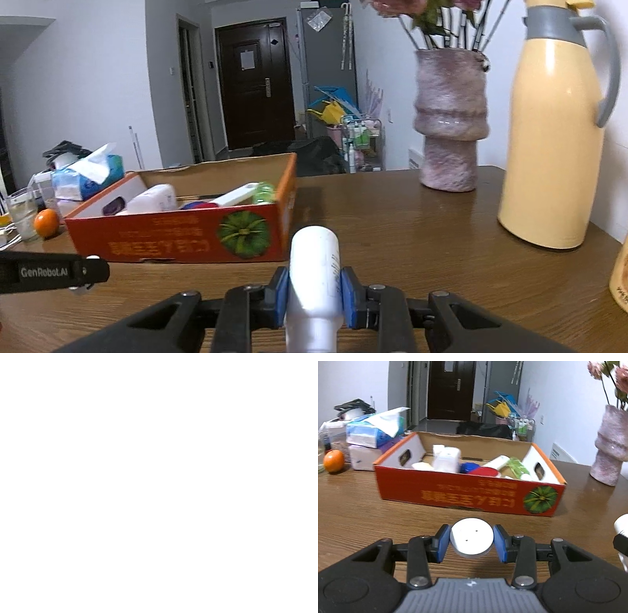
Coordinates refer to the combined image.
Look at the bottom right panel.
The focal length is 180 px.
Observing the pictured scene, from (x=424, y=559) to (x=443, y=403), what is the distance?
486.9 centimetres

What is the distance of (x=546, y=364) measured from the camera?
149.1 cm

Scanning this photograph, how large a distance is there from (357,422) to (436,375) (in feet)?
14.938

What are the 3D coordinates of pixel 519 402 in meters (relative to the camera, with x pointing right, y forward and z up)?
(0.747, 2.600, 1.355)

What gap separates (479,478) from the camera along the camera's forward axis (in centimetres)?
27.5

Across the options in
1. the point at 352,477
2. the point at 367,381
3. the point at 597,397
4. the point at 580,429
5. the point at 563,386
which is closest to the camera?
the point at 352,477

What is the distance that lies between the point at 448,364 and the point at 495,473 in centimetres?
465.8

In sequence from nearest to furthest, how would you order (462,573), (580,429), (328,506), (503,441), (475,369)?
(462,573), (328,506), (503,441), (580,429), (475,369)

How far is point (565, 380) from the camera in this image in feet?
3.803

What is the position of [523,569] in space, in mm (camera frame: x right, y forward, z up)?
(21, 68, -35)

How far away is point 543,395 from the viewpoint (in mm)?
1656

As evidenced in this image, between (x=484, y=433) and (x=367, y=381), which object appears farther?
(x=367, y=381)

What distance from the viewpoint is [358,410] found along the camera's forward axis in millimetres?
402

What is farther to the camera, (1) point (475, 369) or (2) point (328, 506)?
(1) point (475, 369)

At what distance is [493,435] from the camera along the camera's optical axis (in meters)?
1.506

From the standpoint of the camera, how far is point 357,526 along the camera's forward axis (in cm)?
24.7

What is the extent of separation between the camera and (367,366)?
1919mm

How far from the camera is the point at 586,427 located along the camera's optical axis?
3.095ft

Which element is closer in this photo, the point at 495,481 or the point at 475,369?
the point at 495,481

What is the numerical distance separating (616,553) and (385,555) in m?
0.351

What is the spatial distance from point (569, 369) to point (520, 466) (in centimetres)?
128.8

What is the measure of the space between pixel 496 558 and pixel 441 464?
0.644ft

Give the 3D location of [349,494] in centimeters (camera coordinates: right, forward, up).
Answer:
(-25.9, 31.5, -1.7)
